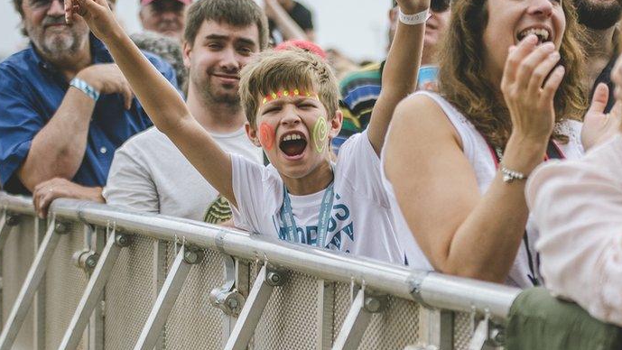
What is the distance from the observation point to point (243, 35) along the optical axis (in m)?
10.2

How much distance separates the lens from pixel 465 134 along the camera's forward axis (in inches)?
228

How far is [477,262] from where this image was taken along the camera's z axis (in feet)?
17.3

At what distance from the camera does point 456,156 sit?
18.5 ft

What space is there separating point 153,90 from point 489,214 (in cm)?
306

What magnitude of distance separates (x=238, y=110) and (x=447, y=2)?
110cm

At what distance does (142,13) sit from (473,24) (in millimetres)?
8466

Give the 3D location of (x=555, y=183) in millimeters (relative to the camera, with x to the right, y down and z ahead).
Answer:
(437, 15, 4284)

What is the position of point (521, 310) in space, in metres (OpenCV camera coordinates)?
(0.39, 0.25, 4.45)

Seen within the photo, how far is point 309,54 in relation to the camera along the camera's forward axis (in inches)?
324

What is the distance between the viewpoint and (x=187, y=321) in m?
8.05

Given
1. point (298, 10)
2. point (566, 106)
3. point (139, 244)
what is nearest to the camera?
point (566, 106)

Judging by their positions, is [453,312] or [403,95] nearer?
[453,312]

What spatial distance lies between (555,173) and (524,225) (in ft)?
3.01

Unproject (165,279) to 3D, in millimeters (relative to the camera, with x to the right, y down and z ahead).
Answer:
(-499, 358, 8251)

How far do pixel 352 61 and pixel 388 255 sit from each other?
17624 millimetres

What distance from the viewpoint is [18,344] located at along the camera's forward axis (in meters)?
10.9

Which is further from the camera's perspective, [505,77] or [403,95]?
[403,95]

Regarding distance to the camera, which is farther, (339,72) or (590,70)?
(339,72)

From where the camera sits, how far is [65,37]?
1137cm

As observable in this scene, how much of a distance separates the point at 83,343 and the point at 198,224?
77.9 inches

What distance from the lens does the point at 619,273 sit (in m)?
3.95

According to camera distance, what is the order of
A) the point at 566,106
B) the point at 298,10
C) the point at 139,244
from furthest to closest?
1. the point at 298,10
2. the point at 139,244
3. the point at 566,106
